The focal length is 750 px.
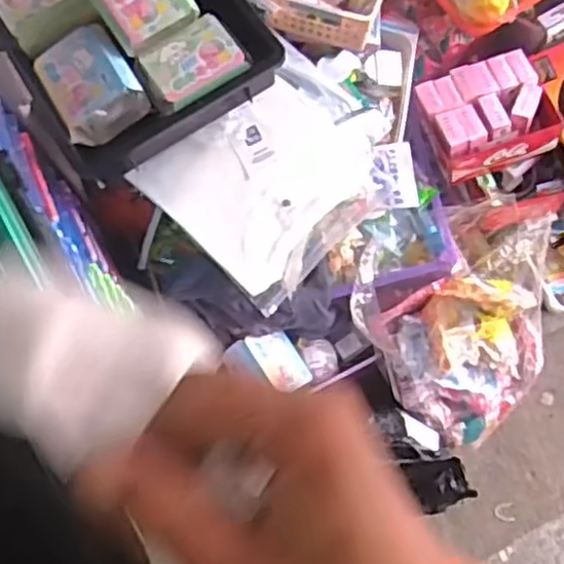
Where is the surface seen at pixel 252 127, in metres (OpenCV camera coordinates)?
(-0.038, -0.199, 0.965)

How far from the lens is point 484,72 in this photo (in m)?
1.167

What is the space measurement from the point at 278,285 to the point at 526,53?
22.63 inches

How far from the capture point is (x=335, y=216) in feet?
3.539

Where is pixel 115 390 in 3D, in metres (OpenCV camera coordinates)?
(-0.055, 0.036, 0.257)

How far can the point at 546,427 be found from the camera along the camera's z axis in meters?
1.365

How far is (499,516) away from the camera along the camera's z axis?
1329 mm

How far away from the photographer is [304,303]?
1150mm

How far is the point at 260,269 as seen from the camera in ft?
3.273

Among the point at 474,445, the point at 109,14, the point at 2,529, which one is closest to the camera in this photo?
the point at 2,529

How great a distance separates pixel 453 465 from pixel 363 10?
0.696m

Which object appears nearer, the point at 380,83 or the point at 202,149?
the point at 202,149

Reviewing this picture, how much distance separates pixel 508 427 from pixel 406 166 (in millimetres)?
556

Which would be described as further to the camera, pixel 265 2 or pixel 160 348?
pixel 265 2

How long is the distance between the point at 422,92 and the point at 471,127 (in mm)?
102

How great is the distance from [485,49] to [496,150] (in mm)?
191

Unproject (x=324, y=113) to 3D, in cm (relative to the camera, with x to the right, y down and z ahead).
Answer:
(5.9, -23.6, 103.4)

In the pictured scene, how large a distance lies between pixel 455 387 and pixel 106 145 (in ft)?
2.149

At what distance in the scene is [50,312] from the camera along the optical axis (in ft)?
0.811

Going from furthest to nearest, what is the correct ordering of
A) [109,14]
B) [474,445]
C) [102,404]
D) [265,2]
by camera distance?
[474,445] > [265,2] > [109,14] > [102,404]

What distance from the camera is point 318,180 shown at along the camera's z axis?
101.0 centimetres

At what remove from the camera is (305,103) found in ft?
3.316
